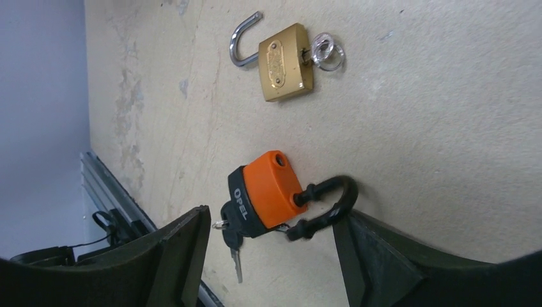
| the small brass padlock at x=285, y=60 side-to-side offset from the gripper axis | right by 0.7 cm |
| fingers to the small brass padlock at x=285, y=60 forward along the gripper's pointing direction | 6.2 cm |
